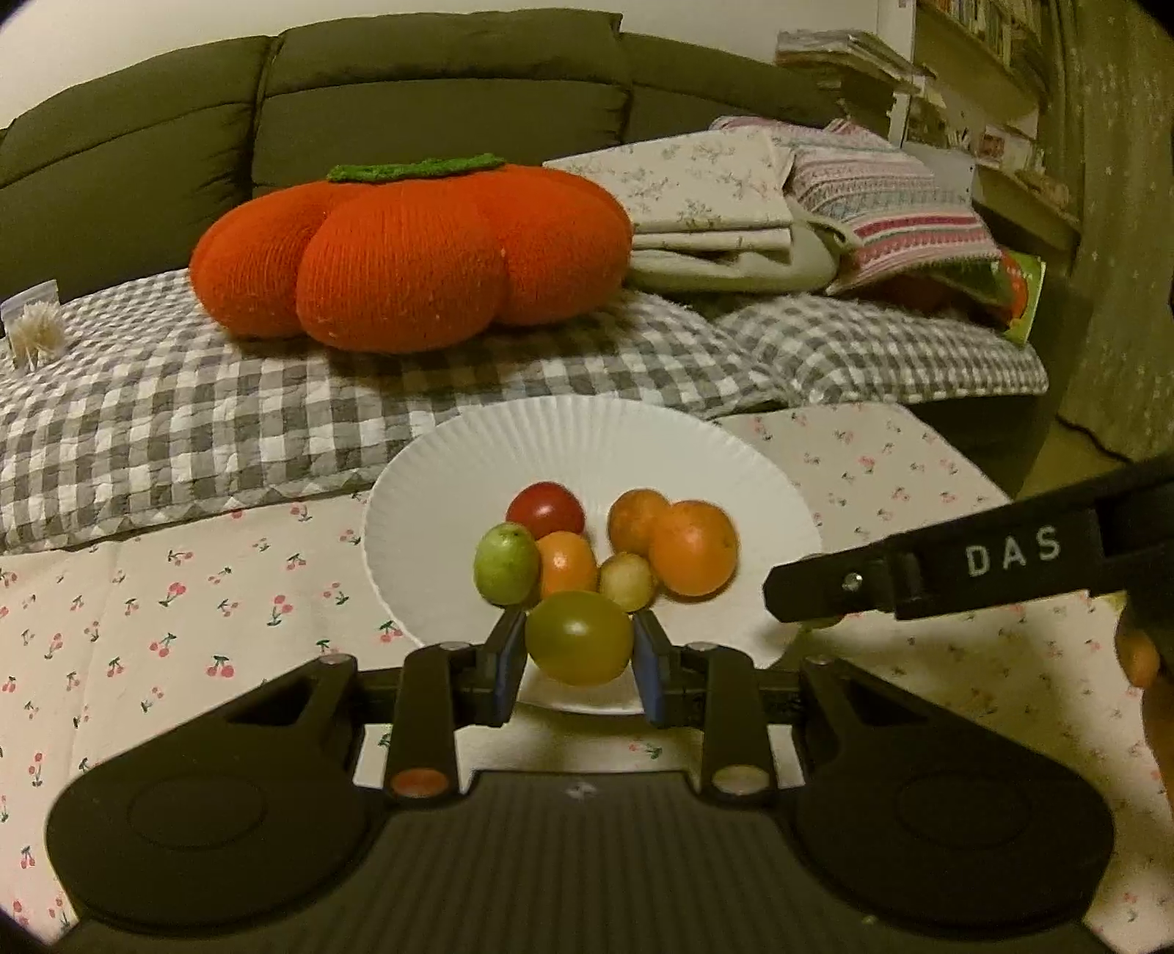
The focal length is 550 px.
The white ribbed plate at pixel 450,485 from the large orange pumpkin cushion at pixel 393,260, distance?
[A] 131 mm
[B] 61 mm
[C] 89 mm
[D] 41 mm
A
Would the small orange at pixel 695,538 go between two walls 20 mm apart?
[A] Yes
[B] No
B
